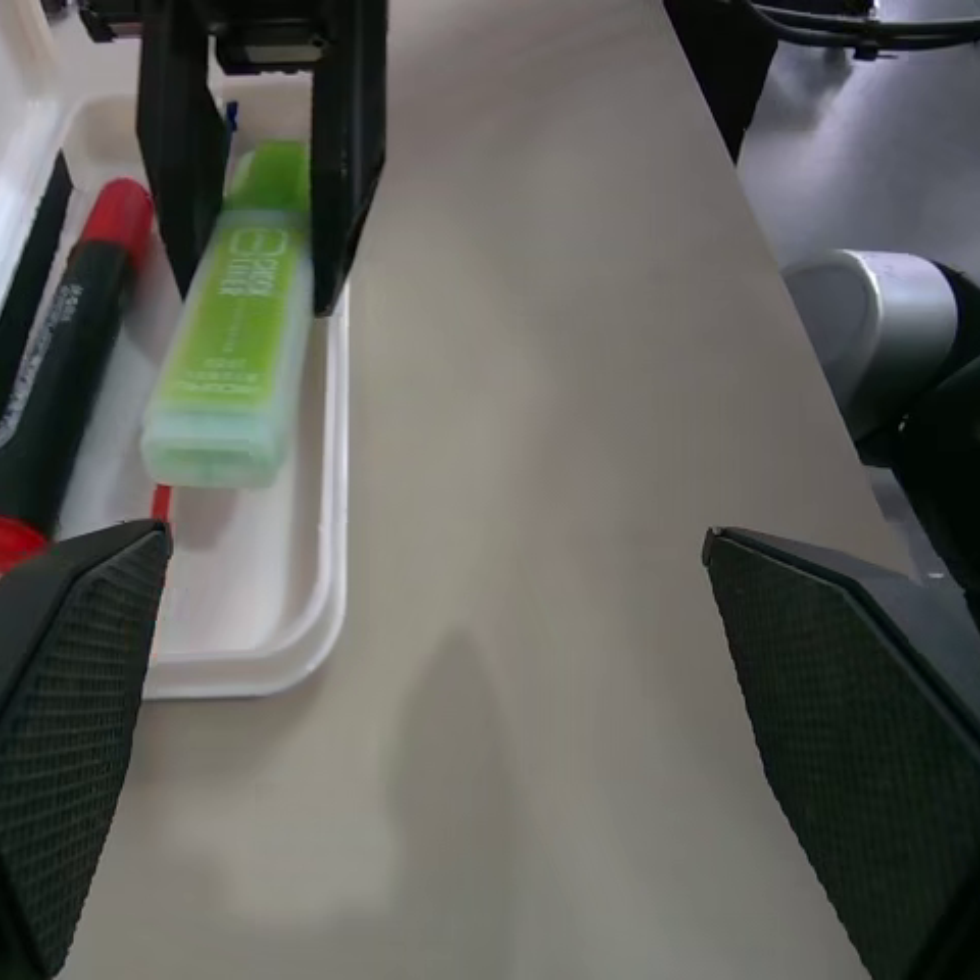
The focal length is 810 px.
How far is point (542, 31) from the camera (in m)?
0.290
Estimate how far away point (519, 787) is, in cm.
13.5
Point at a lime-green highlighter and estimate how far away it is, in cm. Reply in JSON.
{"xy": [219, 417], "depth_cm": 15.4}
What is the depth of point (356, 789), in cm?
13.6
